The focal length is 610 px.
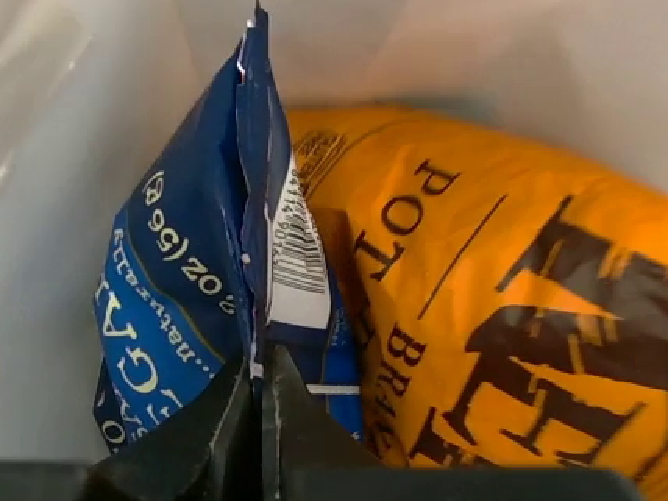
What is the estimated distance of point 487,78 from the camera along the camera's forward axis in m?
0.196

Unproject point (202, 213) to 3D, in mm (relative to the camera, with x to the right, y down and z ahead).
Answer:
(-28, -8, 127)

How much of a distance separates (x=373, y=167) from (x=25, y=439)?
0.117 m

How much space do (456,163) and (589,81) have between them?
0.052m

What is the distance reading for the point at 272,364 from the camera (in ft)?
0.408

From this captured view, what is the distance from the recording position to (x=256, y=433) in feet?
0.308

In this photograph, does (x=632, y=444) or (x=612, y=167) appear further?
(x=612, y=167)

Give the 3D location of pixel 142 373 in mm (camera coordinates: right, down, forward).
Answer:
(-45, 29, 141)

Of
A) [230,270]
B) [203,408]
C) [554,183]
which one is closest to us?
[203,408]

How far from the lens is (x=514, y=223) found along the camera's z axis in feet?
0.467

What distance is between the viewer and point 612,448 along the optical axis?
0.131 m

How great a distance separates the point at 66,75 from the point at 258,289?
56 mm

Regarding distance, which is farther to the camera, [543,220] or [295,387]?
[543,220]

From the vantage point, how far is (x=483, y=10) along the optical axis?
0.515ft

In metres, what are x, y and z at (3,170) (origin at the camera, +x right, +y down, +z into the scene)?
(-0.065, -0.016, 0.116)

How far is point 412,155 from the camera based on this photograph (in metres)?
0.167

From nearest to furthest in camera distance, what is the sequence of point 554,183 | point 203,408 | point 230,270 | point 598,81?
1. point 203,408
2. point 230,270
3. point 554,183
4. point 598,81

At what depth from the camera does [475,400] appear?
140mm

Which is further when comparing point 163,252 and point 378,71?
point 378,71

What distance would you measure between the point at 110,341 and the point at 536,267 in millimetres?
100

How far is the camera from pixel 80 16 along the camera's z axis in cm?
11.2

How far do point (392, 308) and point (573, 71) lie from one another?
92 mm

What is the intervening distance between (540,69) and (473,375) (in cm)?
10.3
